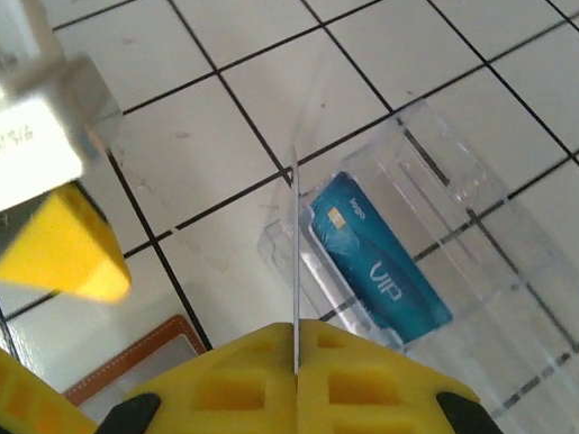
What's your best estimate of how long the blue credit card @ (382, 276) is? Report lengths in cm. approximately 9.1 centimetres
